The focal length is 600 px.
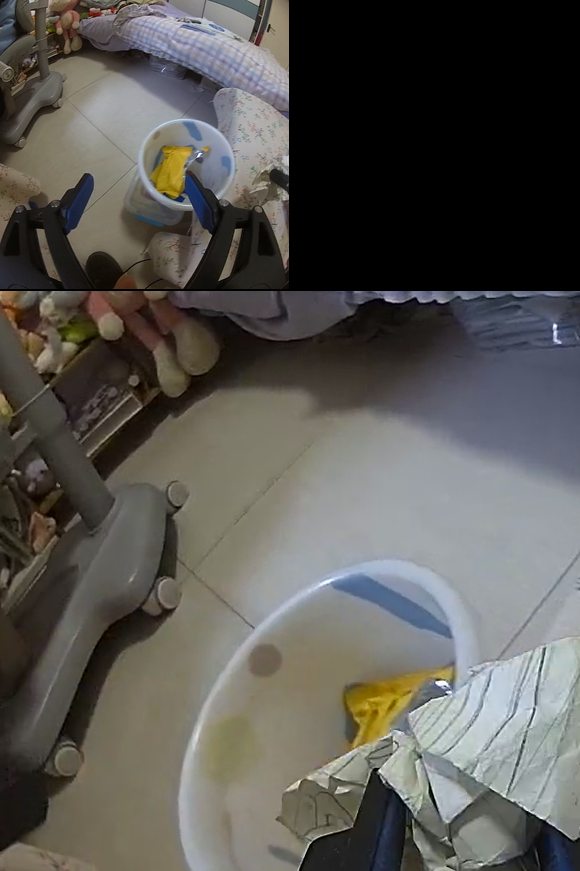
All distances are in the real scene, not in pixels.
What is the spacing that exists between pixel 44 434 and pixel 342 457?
53.9cm

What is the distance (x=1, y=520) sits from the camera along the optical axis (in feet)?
4.862

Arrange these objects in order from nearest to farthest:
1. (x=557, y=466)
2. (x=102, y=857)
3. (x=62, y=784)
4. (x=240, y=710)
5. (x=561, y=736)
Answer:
(x=561, y=736) → (x=240, y=710) → (x=557, y=466) → (x=102, y=857) → (x=62, y=784)

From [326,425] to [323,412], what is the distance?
2.04 inches

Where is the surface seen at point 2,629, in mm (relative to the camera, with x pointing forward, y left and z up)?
(983, 527, -71)

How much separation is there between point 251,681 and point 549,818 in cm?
27.4

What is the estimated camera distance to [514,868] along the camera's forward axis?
0.096 metres

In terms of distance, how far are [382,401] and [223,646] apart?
0.508 meters

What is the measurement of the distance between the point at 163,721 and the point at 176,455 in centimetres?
76.2

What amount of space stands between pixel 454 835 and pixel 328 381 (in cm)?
119.0

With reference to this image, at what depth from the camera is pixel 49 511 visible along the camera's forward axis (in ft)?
5.146

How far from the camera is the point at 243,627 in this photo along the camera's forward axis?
0.852 meters

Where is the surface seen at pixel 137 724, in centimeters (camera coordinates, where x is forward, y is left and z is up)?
(87.1, 24.0, -20.8)

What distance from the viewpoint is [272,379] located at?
136.0cm

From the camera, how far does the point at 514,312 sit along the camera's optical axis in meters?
0.843

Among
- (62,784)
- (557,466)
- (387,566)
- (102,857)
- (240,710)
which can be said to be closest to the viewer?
(387,566)

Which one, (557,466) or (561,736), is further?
(557,466)

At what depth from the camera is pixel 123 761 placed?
0.846 metres

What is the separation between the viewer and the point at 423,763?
0.104 metres

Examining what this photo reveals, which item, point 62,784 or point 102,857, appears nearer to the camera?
point 102,857

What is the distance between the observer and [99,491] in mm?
1090

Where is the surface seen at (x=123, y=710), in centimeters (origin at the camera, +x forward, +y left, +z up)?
(91.8, 27.6, -19.6)

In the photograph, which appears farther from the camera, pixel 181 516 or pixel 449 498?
pixel 181 516
